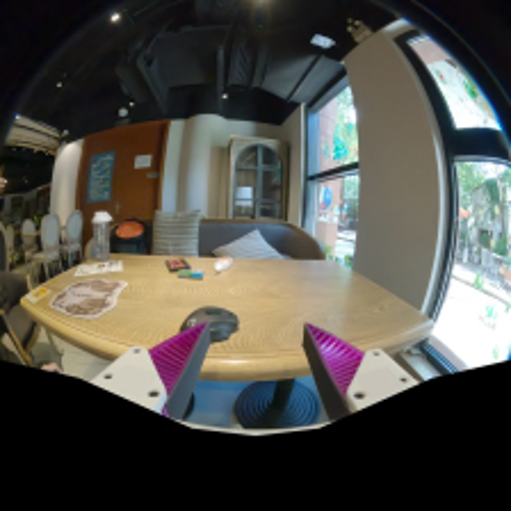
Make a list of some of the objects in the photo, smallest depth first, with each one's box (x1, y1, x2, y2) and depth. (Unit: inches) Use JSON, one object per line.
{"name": "black computer mouse", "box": [180, 306, 240, 342], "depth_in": 13.5}
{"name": "clear plastic bottle", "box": [91, 212, 112, 262], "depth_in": 26.0}
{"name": "white paper card", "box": [75, 260, 123, 276], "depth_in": 26.2}
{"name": "white computer mouse", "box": [214, 258, 233, 274], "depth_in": 28.5}
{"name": "striped cushion", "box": [153, 210, 201, 256], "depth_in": 63.1}
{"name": "striped cushion", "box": [212, 230, 283, 260], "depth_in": 64.4}
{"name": "gray sofa", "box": [198, 219, 326, 260], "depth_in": 71.7}
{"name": "glass door cabinet", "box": [228, 137, 287, 219], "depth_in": 102.8}
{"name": "brown wooden door", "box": [78, 121, 169, 244], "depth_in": 110.2}

